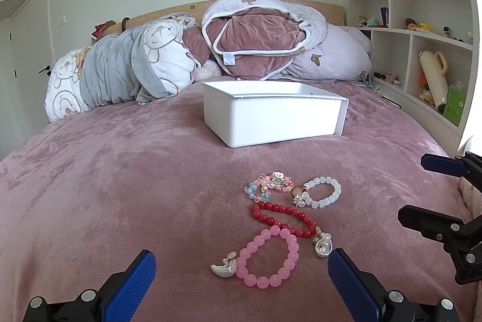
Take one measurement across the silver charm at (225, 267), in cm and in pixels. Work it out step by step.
Real size ≈ 2.4 cm
Endpoints: (215, 274), (236, 260)
Size in pixels = √((236 − 215)² + (274 − 260)²) = 25 px
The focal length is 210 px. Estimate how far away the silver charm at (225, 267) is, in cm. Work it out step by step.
Depth = focal length × real size / size in pixels = 210 × 2.4 / 25 = 20.2 cm
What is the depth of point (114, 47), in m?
0.714
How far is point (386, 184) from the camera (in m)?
0.302
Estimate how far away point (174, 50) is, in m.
0.634
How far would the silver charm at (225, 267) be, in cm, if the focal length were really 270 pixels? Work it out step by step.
Depth = focal length × real size / size in pixels = 270 × 2.4 / 25 = 25.9 cm
